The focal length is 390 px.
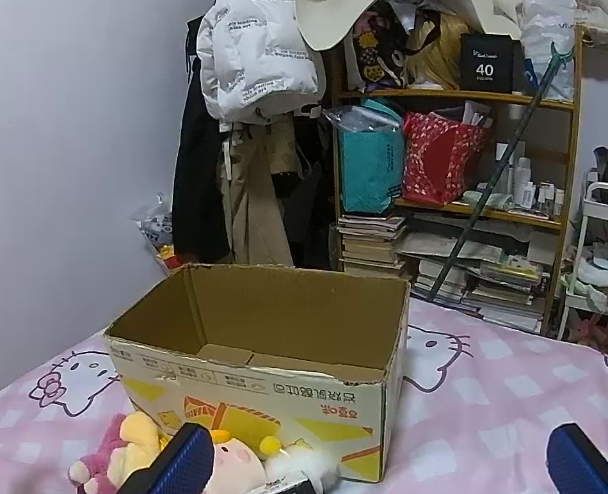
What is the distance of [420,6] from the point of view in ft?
3.10

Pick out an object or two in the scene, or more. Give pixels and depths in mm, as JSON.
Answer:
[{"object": "crammed wooden shelf", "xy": [511, 217], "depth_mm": 947}]

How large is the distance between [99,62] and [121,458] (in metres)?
1.25

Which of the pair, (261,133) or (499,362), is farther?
(261,133)

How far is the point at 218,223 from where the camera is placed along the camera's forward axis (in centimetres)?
124.8

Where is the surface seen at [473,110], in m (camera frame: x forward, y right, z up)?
(0.938, 0.427, 0.378)

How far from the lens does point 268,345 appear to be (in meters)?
0.43

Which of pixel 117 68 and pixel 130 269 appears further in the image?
pixel 130 269

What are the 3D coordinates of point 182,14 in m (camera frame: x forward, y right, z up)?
(1.253, -0.488, 0.878)

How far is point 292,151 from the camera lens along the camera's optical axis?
1252mm

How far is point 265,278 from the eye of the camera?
1.295 ft

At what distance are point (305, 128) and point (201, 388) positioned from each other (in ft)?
3.73

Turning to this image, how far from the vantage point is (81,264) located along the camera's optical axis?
1.17 m

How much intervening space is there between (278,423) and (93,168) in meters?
1.18

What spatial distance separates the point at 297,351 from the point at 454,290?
0.84 meters

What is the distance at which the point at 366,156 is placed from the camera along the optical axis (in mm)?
1065

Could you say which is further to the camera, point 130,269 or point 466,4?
point 130,269

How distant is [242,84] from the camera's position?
0.88 metres
